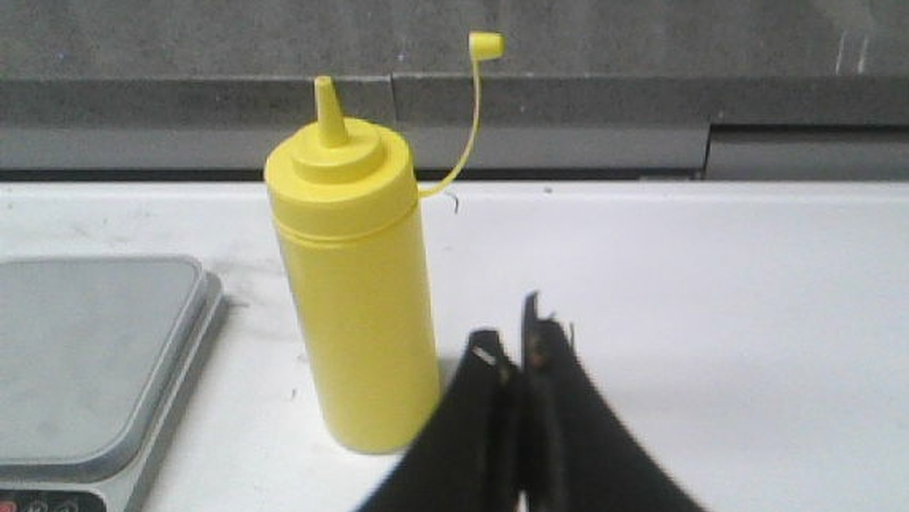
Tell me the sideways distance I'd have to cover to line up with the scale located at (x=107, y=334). For the scale located at (x=107, y=334): 22 centimetres to the left.
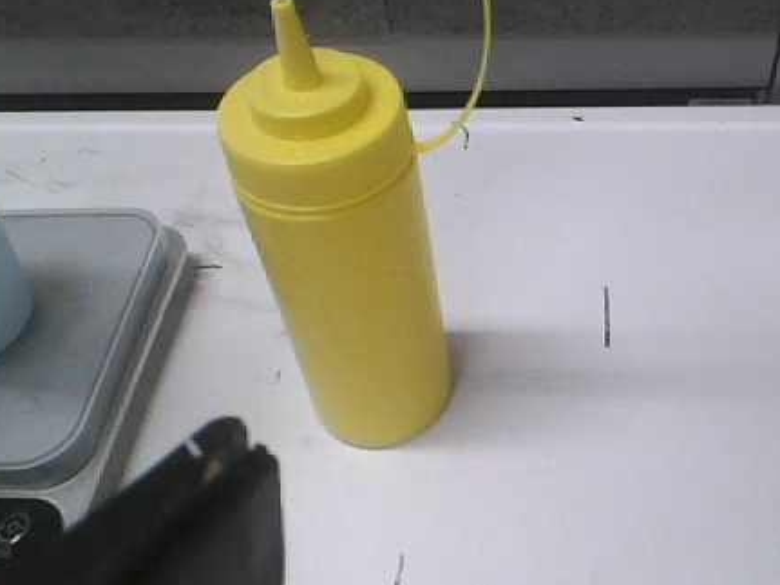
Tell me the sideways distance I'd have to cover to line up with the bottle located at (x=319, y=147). For the bottle located at (x=319, y=147): 7 centimetres to the left.
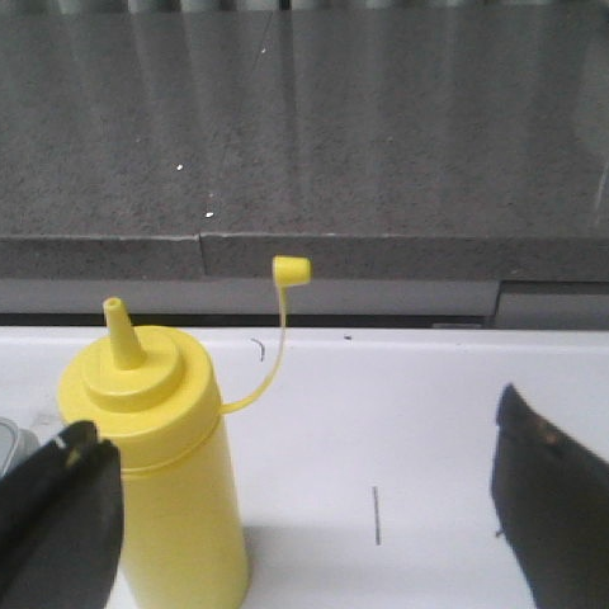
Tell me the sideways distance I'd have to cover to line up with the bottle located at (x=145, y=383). For the bottle located at (x=145, y=383): 6 centimetres to the left.
